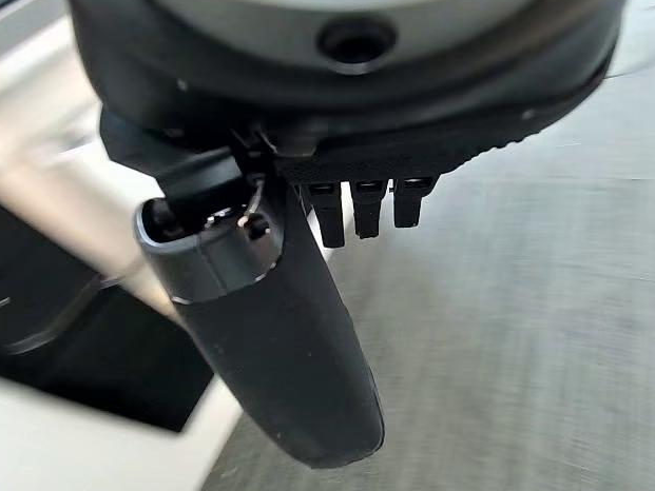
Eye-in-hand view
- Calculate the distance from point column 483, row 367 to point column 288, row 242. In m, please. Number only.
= 0.572
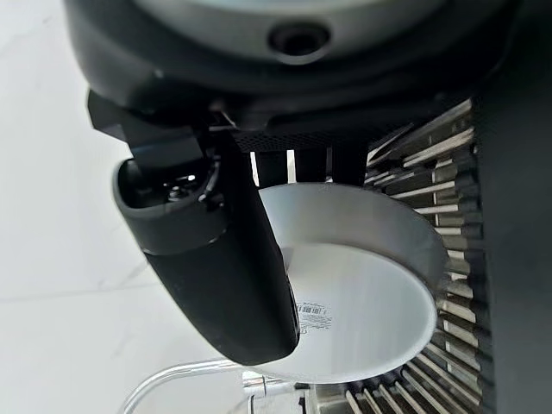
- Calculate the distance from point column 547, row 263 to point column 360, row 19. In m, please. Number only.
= 0.069
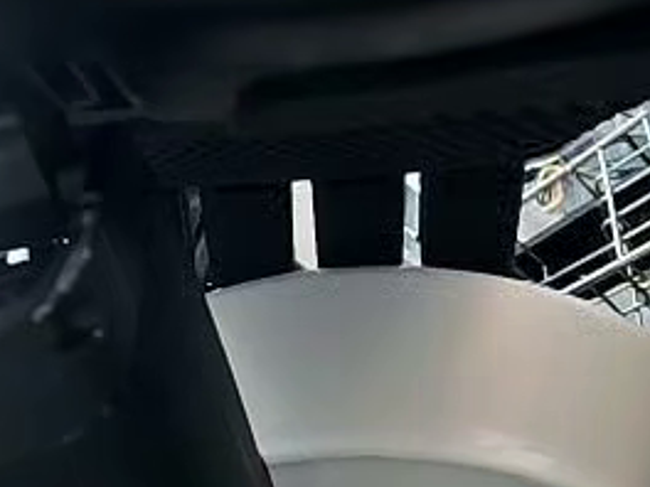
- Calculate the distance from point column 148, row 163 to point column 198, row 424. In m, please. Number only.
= 0.023
